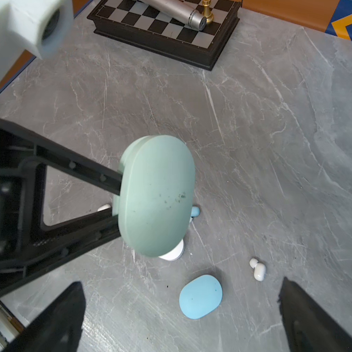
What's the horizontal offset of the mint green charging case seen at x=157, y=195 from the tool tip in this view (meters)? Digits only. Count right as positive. -0.013
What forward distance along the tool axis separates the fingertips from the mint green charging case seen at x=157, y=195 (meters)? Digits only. 0.035
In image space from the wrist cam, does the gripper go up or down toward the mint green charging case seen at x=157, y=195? up
